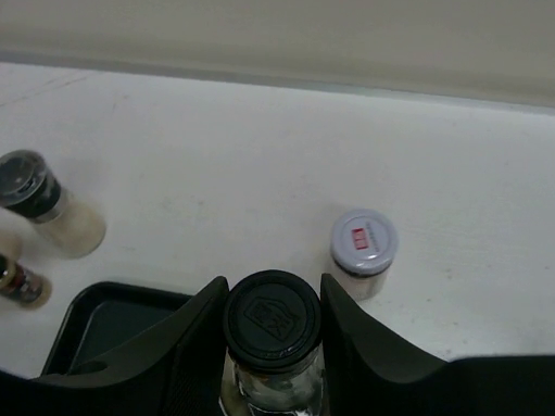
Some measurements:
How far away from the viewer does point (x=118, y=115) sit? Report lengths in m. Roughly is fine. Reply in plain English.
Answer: Somewhere near 0.62 m.
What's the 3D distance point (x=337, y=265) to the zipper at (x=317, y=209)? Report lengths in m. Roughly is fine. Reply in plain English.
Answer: The camera can't see the zipper from here.
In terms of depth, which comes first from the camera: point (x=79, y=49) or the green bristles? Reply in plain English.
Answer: No green bristles in view, so I can't say.
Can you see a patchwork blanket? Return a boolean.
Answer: False
